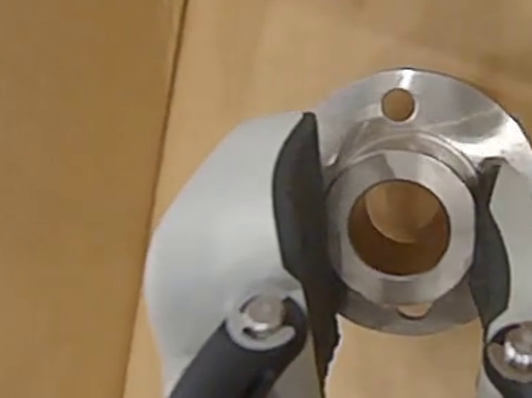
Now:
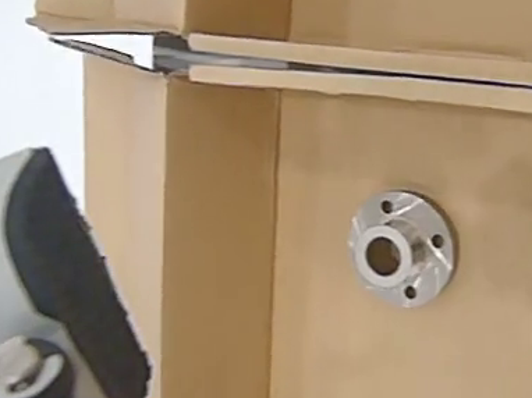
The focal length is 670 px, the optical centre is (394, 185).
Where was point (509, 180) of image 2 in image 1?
out of view
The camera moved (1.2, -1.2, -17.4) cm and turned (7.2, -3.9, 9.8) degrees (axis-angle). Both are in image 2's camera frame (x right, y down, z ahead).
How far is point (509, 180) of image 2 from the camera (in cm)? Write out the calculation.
In image 1: out of view, so can't triangulate
Depth by eye ≈ 29.2 cm
